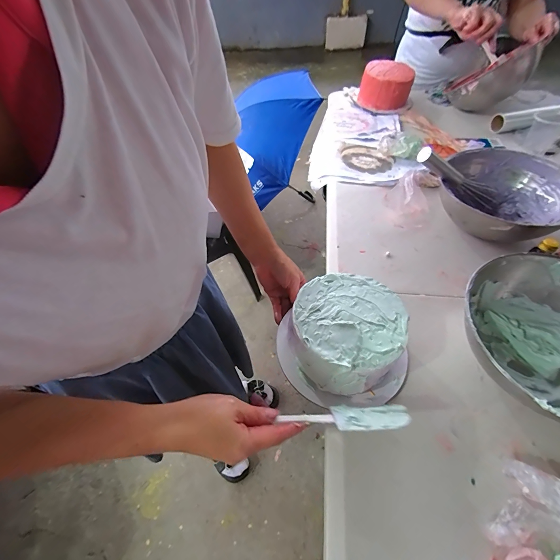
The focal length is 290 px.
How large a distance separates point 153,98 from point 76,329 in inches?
6.51

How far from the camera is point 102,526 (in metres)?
0.915

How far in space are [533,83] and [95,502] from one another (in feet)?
6.760

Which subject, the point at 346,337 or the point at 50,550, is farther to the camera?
the point at 50,550

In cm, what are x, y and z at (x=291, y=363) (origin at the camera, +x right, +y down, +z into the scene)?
(1.6, 12.3, 42.2)

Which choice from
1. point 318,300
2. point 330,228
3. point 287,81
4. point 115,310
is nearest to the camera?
point 115,310

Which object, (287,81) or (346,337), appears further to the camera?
(287,81)

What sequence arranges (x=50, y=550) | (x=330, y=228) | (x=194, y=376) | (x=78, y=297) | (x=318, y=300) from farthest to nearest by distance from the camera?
(x=50, y=550)
(x=330, y=228)
(x=194, y=376)
(x=318, y=300)
(x=78, y=297)

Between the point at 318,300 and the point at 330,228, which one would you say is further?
the point at 330,228

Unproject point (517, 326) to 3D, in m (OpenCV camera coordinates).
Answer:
(0.366, 0.072, 0.441)

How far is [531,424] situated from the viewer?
0.379 m

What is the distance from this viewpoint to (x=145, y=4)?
16.8 centimetres

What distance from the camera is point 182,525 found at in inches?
35.83

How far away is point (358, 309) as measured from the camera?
38.2 centimetres

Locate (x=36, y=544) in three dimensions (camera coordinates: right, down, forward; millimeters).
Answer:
(-786, 854, 923)

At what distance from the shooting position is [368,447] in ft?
1.198

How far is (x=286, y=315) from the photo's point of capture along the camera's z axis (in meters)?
0.465

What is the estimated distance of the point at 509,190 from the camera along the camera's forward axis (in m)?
0.617

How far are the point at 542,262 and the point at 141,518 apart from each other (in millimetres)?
1269

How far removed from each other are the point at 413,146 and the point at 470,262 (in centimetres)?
38.5

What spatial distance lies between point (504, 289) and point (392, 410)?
29.3cm

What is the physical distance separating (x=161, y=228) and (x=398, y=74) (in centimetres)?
100.6

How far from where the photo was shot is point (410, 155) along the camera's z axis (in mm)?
752
